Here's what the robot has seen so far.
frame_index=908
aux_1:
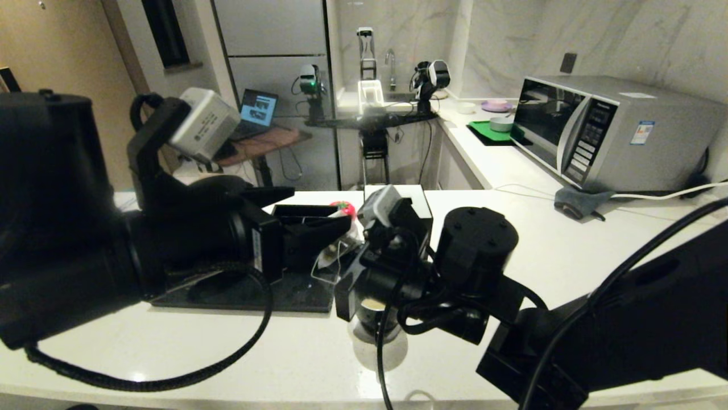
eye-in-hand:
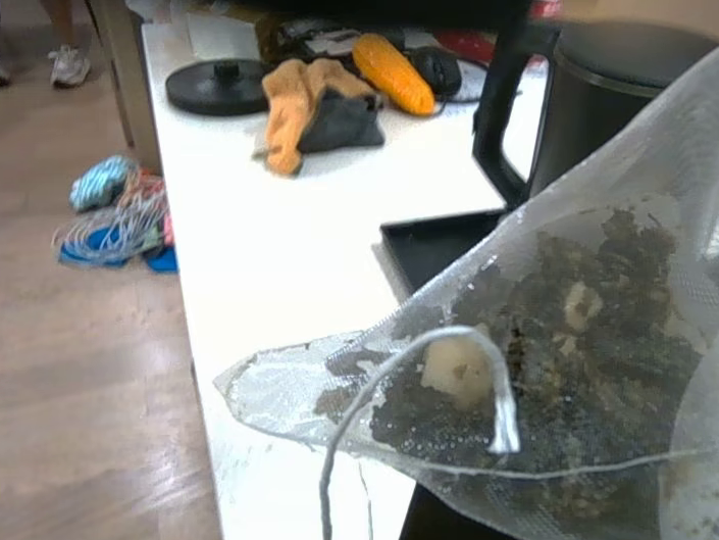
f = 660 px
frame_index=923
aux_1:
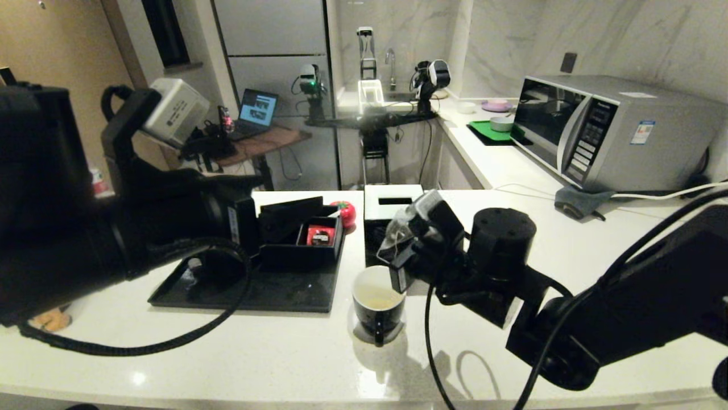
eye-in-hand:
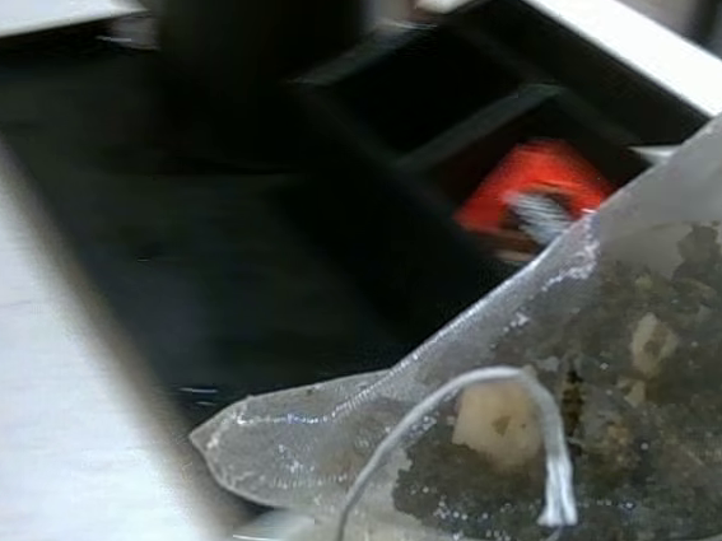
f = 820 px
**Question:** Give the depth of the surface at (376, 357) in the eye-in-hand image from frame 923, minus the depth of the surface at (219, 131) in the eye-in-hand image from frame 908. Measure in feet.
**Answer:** -1.5

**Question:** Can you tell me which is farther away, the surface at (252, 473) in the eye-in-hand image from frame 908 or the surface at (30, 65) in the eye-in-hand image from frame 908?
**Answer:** surface at (30, 65) in the eye-in-hand image from frame 908

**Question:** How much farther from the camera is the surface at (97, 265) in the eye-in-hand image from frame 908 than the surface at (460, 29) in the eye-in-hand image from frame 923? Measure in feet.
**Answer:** 5.9

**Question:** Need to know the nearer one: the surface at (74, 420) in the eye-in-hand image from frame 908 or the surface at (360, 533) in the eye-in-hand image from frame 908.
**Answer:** surface at (360, 533) in the eye-in-hand image from frame 908

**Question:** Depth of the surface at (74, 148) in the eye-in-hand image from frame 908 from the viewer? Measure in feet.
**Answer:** 9.5

